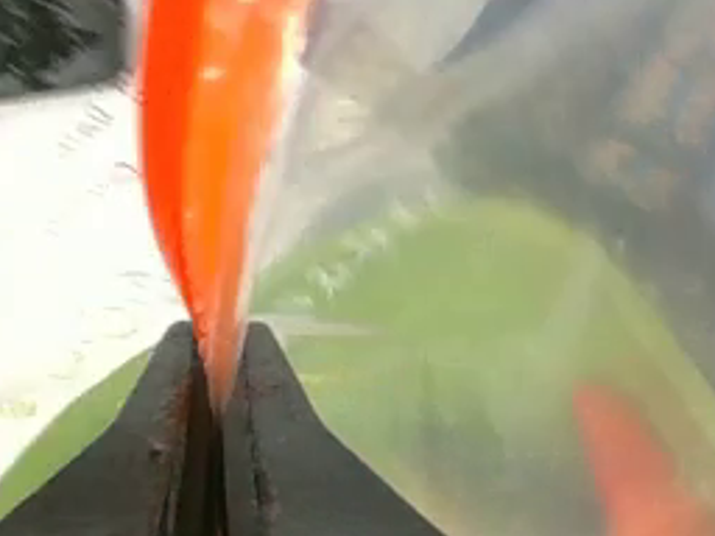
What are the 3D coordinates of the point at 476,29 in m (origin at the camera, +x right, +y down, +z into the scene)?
(0.047, -0.098, 0.494)

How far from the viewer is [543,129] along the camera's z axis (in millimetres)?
445

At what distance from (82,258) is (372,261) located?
127 millimetres

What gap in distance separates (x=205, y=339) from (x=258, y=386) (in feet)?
0.04

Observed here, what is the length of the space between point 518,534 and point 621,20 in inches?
7.30

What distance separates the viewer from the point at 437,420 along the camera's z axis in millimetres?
441

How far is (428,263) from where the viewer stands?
45.5 cm

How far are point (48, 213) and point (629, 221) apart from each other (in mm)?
238

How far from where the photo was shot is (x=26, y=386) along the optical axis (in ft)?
1.60

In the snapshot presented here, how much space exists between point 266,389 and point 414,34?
1.320ft

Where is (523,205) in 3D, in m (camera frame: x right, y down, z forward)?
(0.059, -0.024, 0.451)

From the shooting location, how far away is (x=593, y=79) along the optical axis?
0.44 m

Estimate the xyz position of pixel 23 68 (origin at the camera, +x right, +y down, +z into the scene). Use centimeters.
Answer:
(-4.6, -2.8, 16.3)

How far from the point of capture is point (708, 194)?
1.438ft

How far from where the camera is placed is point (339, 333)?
45.4cm

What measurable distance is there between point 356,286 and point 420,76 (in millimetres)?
98

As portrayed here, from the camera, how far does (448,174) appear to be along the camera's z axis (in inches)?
18.75

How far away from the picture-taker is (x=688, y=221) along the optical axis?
17.16 inches
